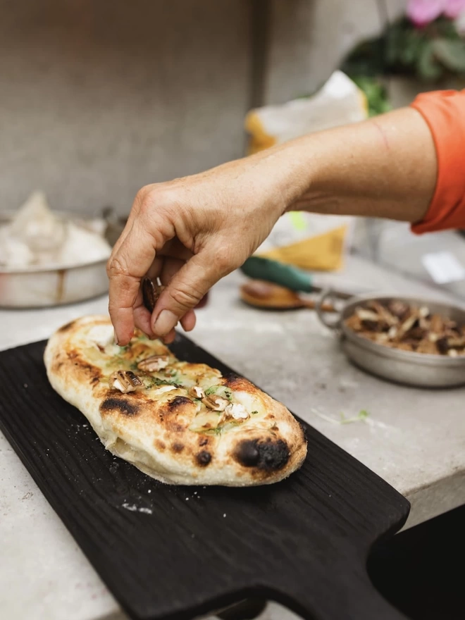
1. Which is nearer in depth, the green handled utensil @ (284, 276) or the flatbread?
The flatbread is in front.
